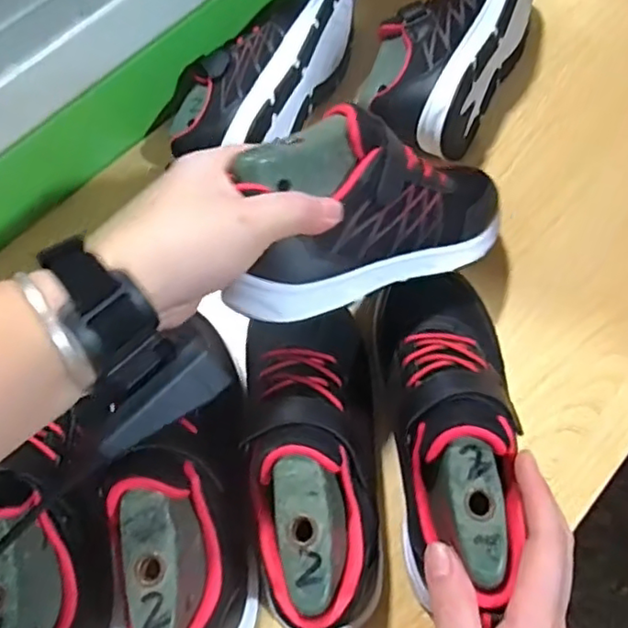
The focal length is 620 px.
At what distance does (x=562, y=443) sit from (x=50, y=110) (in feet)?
1.491

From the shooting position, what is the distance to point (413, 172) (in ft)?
1.251

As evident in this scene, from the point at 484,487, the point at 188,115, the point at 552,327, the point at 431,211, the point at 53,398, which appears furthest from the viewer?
the point at 188,115

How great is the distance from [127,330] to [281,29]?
0.326 metres

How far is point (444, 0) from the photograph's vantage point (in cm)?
51.3

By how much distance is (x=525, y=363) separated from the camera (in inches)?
18.06

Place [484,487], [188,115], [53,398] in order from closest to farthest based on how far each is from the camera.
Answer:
[53,398]
[484,487]
[188,115]

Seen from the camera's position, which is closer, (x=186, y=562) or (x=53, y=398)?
(x=53, y=398)

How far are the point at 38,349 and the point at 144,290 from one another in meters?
0.051

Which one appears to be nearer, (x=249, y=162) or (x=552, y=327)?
(x=249, y=162)

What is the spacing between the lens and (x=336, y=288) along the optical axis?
35.6cm

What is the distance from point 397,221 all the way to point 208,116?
0.681 feet

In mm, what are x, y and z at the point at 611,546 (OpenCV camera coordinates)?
(540, 420, 1141)

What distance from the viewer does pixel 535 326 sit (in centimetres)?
46.7

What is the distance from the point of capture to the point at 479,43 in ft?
1.597

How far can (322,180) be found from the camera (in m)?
0.349

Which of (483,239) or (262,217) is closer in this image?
(262,217)

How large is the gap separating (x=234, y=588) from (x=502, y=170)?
1.242 feet

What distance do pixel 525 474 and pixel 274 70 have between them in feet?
1.146

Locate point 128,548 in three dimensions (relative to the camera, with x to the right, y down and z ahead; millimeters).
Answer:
(-97, 122, 334)

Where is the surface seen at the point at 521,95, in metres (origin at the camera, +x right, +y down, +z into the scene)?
(0.190, -0.200, 0.550)

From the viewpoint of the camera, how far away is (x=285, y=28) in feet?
1.626

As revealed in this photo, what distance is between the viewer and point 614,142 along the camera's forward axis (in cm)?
52.3
